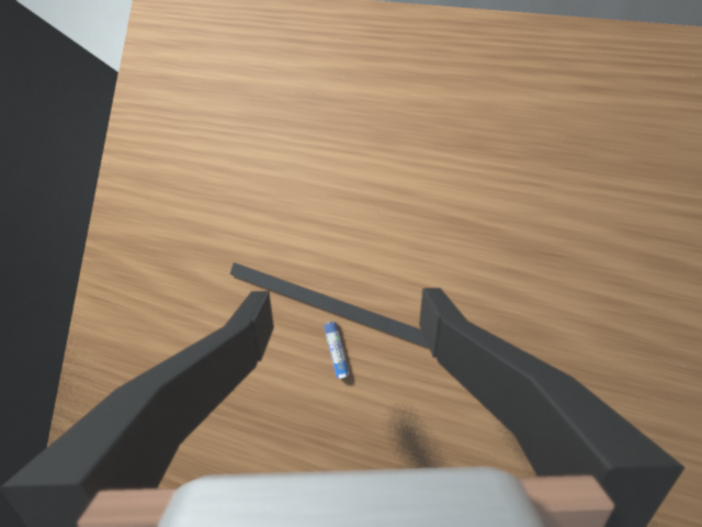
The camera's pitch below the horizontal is 81°.
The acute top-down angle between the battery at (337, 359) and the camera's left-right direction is 75°.
